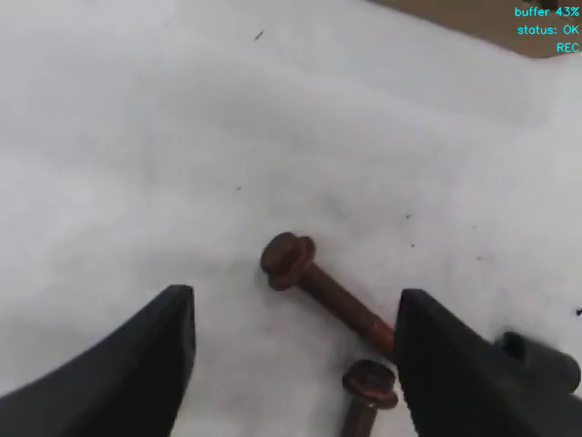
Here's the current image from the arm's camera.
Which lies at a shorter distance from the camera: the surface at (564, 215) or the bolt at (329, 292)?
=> The bolt at (329, 292)
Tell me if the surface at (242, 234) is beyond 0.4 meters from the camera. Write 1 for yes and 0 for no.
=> 0
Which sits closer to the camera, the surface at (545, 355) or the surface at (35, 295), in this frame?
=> The surface at (35, 295)
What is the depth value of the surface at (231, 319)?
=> 0.156 meters
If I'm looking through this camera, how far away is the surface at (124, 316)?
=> 0.145 meters
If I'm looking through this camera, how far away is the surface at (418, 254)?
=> 0.178 meters
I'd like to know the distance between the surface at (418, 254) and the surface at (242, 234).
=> 0.072 meters
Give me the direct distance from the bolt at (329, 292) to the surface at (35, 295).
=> 0.093 meters
